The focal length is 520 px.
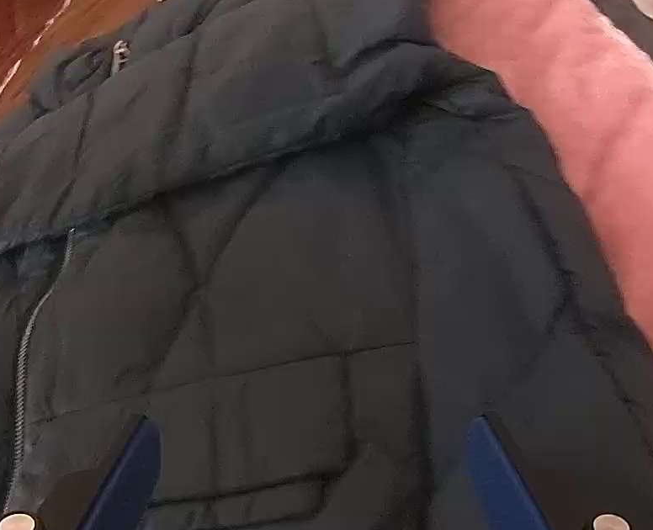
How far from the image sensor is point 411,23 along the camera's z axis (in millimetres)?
252

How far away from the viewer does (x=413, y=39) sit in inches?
9.81

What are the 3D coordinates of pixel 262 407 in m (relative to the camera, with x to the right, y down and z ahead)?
(-0.022, 0.049, 0.177)

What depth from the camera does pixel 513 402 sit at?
0.485ft

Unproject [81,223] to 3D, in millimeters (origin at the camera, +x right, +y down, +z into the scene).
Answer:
(-145, -26, 286)

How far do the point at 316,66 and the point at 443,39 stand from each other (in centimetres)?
9.9

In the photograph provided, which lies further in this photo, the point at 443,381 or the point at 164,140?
the point at 164,140

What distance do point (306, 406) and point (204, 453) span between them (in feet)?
0.135

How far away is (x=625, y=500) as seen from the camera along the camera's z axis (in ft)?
0.373

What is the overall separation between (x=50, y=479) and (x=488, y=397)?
179 mm

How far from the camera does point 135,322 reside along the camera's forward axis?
0.727ft

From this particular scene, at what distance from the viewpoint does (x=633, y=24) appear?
0.856 feet

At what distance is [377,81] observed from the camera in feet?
0.767

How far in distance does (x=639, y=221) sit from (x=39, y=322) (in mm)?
294

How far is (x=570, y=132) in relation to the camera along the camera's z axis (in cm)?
23.1

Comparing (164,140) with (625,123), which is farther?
(164,140)

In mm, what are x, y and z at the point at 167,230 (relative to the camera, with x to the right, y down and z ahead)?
(-79, -18, 253)

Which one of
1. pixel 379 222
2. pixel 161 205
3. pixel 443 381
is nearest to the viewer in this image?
pixel 443 381

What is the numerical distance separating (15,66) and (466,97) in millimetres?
705

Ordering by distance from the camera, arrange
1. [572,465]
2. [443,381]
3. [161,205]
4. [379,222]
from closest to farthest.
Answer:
[572,465] < [443,381] < [379,222] < [161,205]

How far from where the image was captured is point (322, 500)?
0.151 m

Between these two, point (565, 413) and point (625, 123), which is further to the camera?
point (625, 123)

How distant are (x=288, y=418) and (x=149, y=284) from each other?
102 mm
